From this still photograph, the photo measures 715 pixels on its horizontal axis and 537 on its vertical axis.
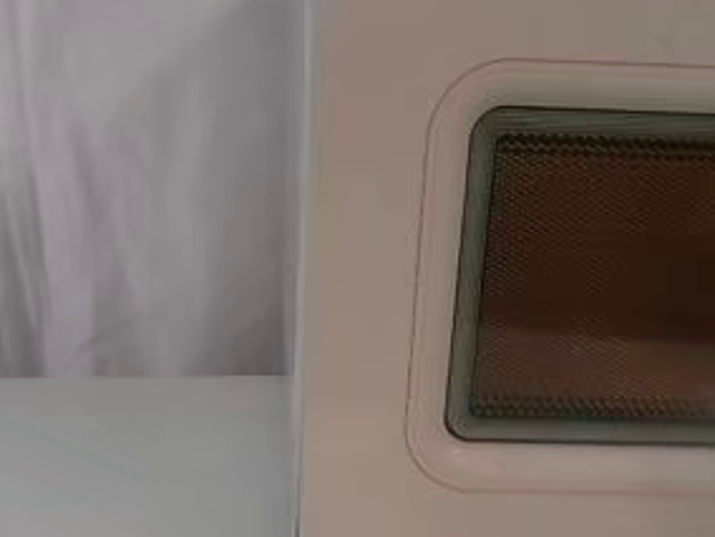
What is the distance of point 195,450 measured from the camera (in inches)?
20.50

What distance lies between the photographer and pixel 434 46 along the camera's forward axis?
334mm

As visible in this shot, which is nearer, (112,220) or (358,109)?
(358,109)

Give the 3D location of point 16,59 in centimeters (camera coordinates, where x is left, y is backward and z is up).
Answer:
(20.9, -61.9, 12.7)

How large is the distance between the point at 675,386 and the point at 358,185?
148 millimetres

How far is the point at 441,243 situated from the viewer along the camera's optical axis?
1.169 ft

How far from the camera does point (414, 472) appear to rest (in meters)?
0.380

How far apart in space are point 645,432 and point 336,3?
0.200 m

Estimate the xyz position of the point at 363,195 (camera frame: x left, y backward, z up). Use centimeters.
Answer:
(-0.2, -34.7, 2.4)

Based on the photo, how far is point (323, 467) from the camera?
1.234ft

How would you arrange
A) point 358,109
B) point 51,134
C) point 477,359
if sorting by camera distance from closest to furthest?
point 358,109 → point 477,359 → point 51,134

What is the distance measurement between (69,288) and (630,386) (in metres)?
0.405

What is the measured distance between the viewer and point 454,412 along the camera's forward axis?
37.8 cm

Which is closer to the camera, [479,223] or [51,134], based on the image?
[479,223]

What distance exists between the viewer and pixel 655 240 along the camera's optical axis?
1.205ft

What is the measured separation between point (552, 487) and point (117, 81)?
0.388m

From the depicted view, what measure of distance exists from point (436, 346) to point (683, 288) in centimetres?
9.4

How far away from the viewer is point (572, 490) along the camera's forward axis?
388mm

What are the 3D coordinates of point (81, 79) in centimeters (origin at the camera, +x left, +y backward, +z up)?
(17.1, -62.7, 11.6)

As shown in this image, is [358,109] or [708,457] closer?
[358,109]

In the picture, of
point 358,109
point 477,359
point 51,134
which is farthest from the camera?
point 51,134

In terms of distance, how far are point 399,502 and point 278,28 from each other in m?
0.354

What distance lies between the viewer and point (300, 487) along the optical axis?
0.379 m
